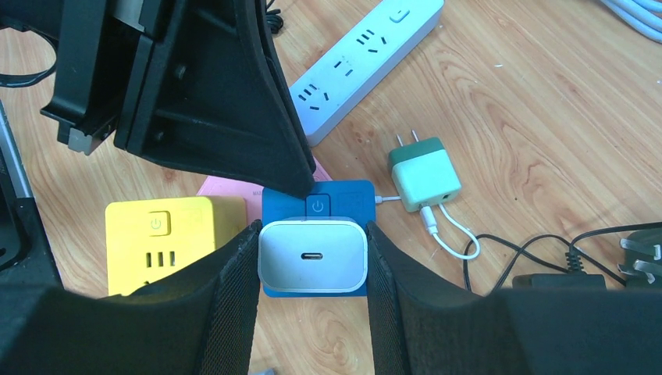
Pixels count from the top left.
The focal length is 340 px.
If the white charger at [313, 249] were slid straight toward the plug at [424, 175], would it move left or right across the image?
Right.
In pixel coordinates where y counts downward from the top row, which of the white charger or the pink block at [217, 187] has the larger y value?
The white charger.
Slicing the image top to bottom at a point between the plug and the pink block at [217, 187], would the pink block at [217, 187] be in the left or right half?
Left.
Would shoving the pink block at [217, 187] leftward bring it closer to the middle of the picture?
No.
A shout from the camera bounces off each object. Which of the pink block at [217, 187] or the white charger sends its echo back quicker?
The white charger.
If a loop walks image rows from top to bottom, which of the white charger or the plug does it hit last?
The white charger.
